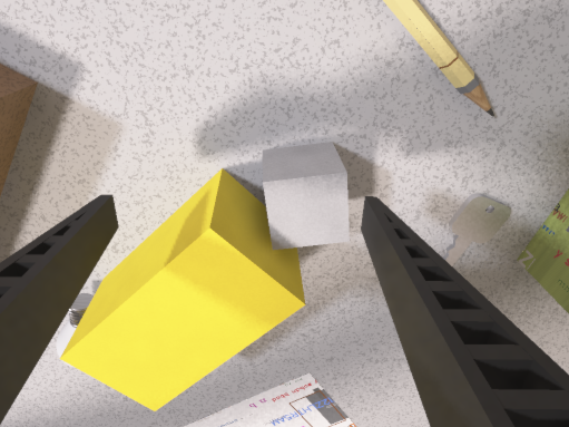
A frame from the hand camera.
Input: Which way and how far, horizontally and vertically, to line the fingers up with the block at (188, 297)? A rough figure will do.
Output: left 2 cm; down 4 cm
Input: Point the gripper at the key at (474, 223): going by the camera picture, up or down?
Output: down
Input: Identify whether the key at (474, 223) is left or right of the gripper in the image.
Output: right
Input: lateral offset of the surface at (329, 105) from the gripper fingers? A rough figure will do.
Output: right 4 cm
